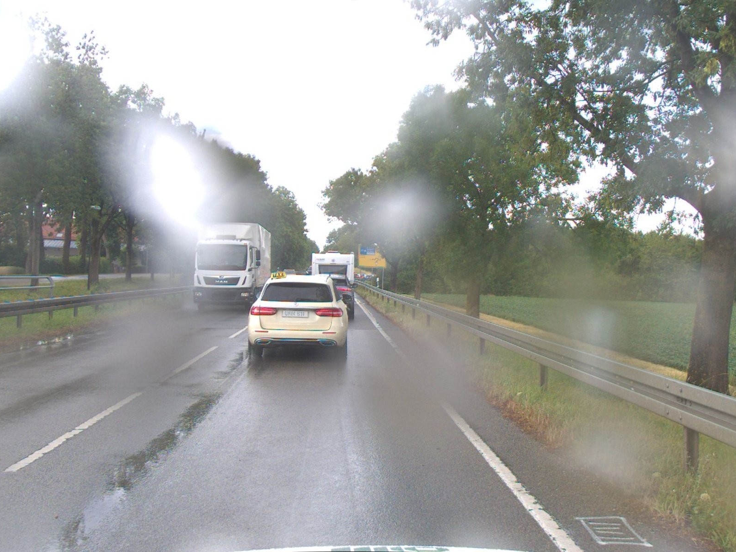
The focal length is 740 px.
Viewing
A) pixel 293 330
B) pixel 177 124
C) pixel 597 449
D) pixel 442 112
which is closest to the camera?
pixel 597 449

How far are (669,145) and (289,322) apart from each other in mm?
6795

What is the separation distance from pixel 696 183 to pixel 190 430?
9.08 m

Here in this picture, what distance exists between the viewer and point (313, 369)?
12460 mm

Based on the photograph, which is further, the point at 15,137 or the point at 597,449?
the point at 15,137

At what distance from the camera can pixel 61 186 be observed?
37.2 m

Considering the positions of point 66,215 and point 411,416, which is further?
point 66,215

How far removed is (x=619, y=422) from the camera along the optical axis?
7624 millimetres

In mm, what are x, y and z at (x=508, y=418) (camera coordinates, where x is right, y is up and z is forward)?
(1531, -1479, 8142)

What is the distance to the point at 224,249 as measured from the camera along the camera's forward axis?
3229 cm

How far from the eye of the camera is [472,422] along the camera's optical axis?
7752mm

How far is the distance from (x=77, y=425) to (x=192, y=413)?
118 centimetres

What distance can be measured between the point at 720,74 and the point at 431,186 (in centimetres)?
2269

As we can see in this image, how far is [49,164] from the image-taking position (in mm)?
33934

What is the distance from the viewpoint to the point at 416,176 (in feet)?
88.3

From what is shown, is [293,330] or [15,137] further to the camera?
[15,137]

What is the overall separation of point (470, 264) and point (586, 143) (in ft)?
49.2

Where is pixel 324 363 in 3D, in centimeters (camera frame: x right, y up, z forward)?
(-74, -144, 1287)

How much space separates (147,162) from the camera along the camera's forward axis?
155 ft

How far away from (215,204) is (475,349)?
4505cm

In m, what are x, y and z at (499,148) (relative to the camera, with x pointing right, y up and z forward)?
(4.99, 4.60, 28.29)

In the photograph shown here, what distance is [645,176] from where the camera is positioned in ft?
34.3

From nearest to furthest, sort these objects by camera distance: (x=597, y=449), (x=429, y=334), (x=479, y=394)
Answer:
(x=597, y=449) < (x=479, y=394) < (x=429, y=334)
